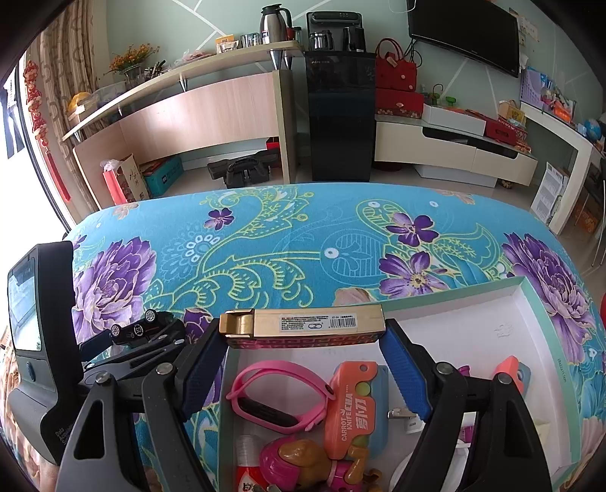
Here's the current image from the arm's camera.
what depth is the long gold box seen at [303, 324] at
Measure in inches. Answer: Approx. 4.1 inches.
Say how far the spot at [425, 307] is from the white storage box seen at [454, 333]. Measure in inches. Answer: Approx. 1.5 inches.
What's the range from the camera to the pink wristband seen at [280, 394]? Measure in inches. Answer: Approx. 5.9 inches.
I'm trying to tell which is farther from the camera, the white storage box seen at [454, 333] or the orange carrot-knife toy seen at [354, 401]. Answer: The white storage box.
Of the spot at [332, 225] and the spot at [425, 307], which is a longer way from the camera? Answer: The spot at [332, 225].
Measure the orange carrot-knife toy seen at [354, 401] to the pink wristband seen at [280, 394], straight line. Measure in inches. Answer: Approx. 2.2 inches.
